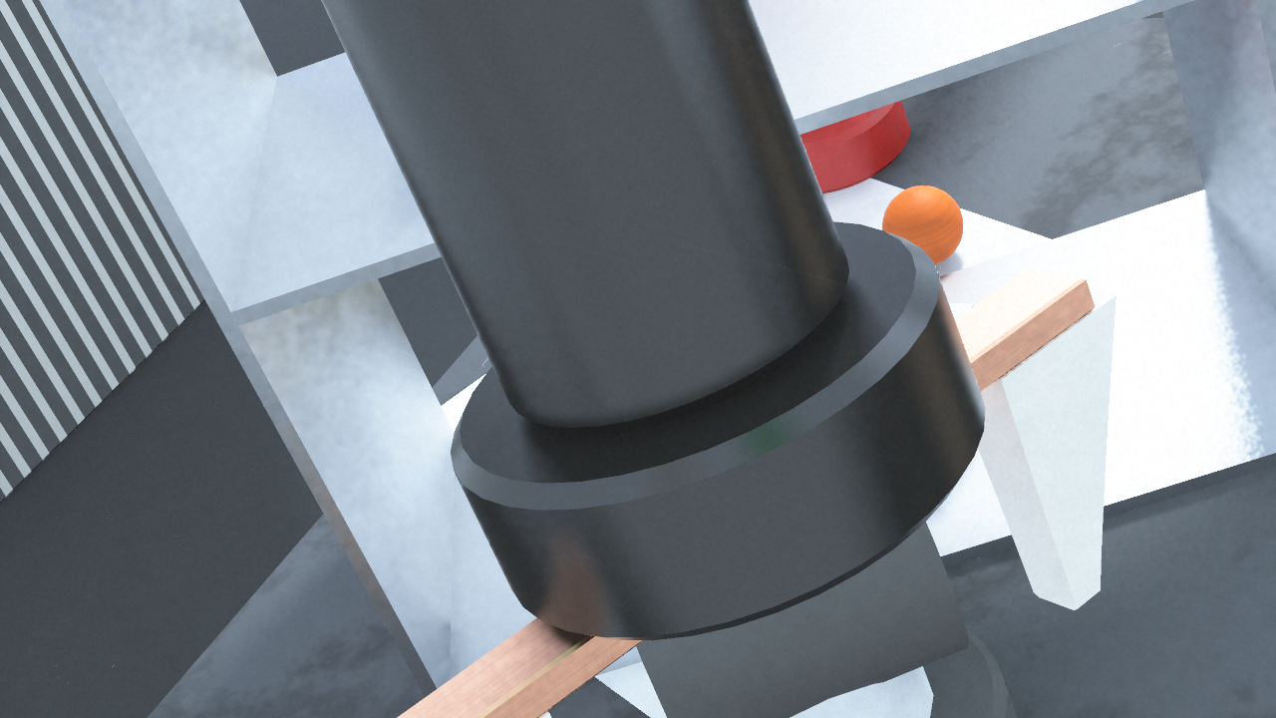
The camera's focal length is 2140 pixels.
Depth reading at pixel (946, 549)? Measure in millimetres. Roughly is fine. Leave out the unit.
943
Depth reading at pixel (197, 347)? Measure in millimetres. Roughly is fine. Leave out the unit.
3061
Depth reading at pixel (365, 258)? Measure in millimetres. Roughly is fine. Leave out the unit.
850
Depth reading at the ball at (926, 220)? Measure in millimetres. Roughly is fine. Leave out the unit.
1113
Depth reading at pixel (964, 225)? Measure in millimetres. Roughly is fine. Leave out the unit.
1161
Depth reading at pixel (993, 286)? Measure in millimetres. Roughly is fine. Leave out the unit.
1093
